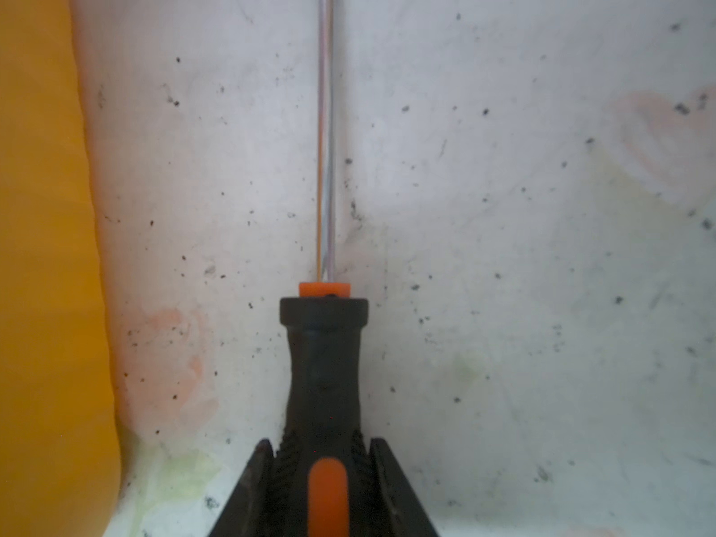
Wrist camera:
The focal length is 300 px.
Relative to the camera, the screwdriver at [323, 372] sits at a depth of 7.8 centimetres.
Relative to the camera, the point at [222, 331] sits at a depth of 10.3 centimetres.
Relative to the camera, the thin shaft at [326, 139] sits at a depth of 10.1 centimetres.
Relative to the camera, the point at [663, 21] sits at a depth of 10.1 centimetres.
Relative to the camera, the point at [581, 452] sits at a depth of 10.2 centimetres.
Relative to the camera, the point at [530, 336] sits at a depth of 10.2 centimetres.
